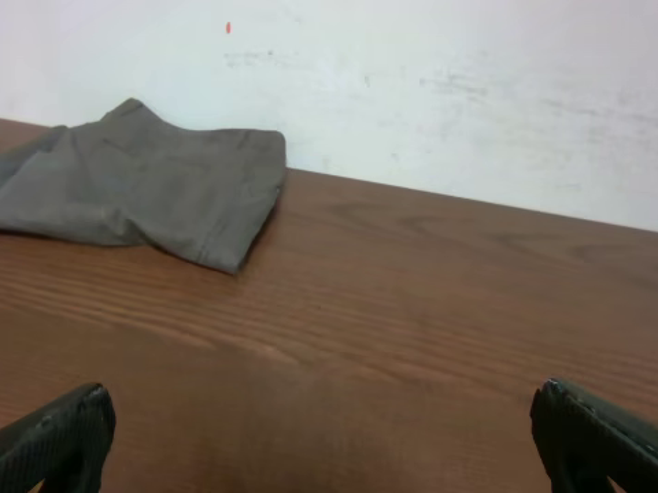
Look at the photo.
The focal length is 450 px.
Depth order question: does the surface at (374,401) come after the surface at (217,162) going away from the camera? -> No
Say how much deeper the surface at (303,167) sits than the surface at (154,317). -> 10.8 in
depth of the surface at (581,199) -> 23.4 in
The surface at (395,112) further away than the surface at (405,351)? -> Yes
